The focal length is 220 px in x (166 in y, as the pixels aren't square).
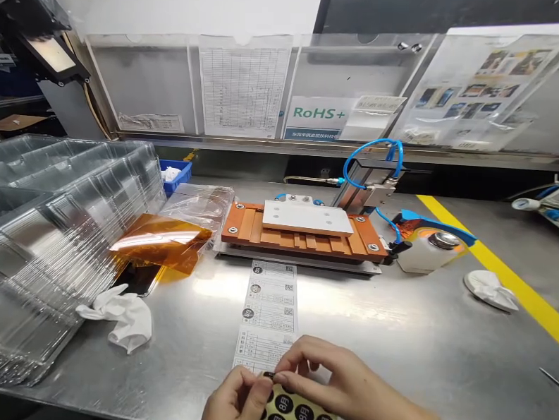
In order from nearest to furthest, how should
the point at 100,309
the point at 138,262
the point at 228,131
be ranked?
the point at 100,309 < the point at 138,262 < the point at 228,131

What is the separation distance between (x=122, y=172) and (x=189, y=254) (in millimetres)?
258

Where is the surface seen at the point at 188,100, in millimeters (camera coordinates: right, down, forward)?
(-244, -394, 542)

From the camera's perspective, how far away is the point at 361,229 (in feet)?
1.657

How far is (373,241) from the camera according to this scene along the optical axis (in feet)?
1.573

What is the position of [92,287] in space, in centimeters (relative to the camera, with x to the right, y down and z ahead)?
(-29.7, 16.7, 31.2)

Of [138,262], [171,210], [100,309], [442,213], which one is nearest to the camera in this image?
[100,309]

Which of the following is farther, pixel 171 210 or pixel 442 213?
pixel 442 213

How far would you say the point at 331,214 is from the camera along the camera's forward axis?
0.495 m

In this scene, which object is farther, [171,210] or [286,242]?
[171,210]

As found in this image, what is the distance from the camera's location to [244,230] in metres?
0.444

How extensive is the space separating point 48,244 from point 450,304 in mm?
669

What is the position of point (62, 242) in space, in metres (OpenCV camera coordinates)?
(-0.280, 0.058, 0.240)

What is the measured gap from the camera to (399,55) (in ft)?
1.658

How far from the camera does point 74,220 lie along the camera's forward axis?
25.2 centimetres

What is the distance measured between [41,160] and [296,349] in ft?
2.031

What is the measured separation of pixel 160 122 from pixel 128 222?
1.415 feet

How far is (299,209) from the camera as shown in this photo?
0.490m

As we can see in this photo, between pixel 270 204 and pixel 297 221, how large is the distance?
0.267 feet

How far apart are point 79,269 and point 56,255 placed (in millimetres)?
60

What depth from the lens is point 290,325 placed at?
396 millimetres

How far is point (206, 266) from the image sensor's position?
456 millimetres
